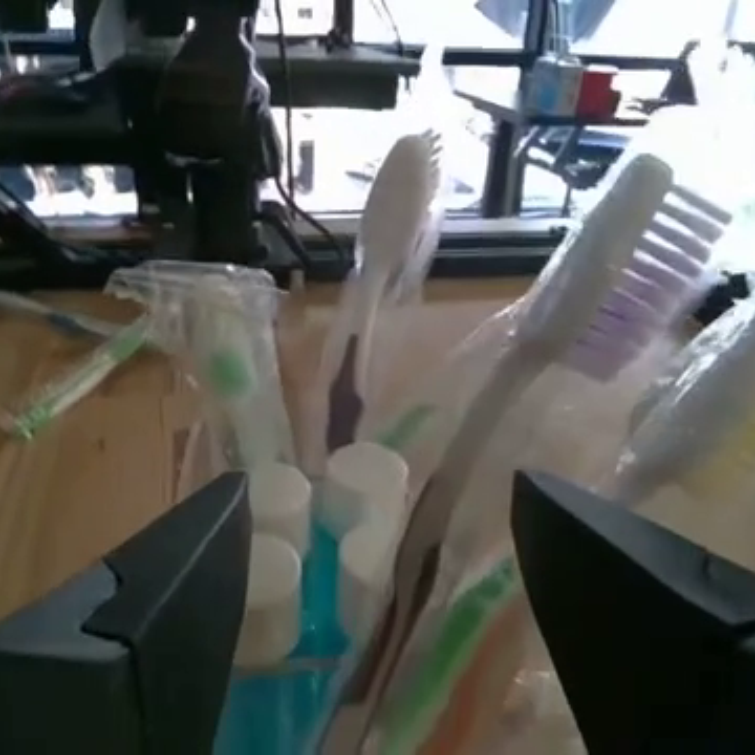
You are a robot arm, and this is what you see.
**Question:** Does the TCP fall short of the plastic-wrapped toothbrush at x=78, y=380 after 0.59 m along its heading?
**Answer:** no

**Question:** Figure out whether the plastic-wrapped toothbrush at x=78, y=380 lies left or right of the hand.
**Answer:** left

